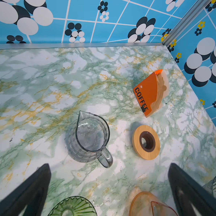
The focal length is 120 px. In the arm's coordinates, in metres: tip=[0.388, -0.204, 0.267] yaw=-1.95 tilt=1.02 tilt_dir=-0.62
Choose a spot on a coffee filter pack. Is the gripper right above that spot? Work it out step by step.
Coffee filter pack: pixel (151, 93)
Spot straight below the gripper: (70, 171)
Error right in the picture ≈ 0.229 m
Error up in the picture ≈ 0.215 m
Picture right, in the arm's axes = (cos(yaw), sin(yaw)) = (cos(-1.95), sin(-1.95)) = (-0.370, -0.929)
Picture up, in the arm's axes = (-sin(yaw), cos(yaw)) = (0.929, -0.370)
Move = error right · picture right + error up · picture up = 0.229 · (-0.370, -0.929) + 0.215 · (0.929, -0.370) = (0.115, -0.292) m
Goal = tip + move = (0.388, -0.204) + (0.115, -0.292) = (0.503, -0.496) m
Distance to move = √(0.115² + (-0.292)²) = 0.314 m
Lined up (within 0.02 m)? 0.314 ≥ 0.02, so no
